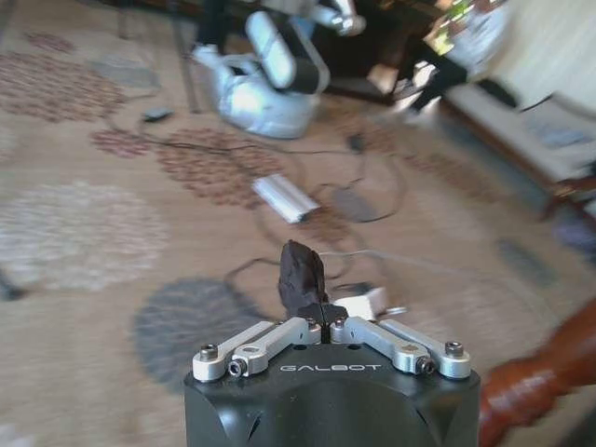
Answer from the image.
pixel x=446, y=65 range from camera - 108.3 inches
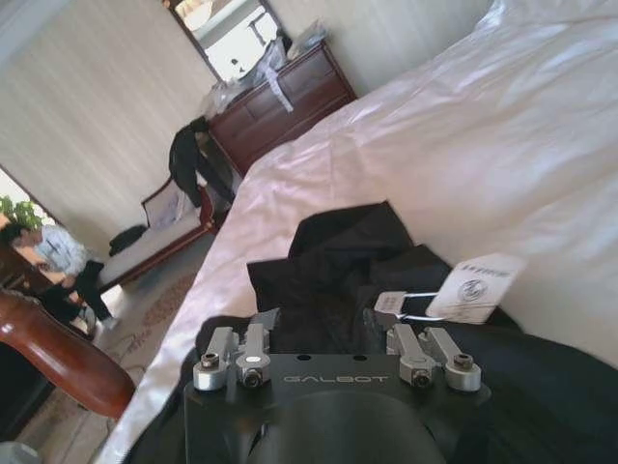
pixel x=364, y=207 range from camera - 20.5 inches
